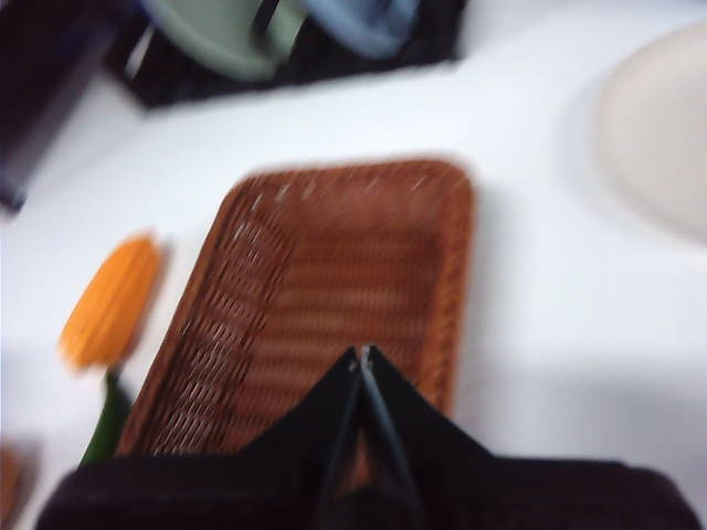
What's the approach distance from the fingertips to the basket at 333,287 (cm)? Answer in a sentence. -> Ignoring sideways offset, the basket at 333,287 is ahead of the fingertips along the gripper's axis by 23.4 cm.
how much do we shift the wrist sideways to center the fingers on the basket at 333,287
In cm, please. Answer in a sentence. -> The side-to-side move that centers the gripper on the basket at 333,287 is 2.2 cm left.
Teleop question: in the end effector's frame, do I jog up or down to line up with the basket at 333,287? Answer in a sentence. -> To aim directly at the basket at 333,287, the end effector must shift, in its own frame, down.
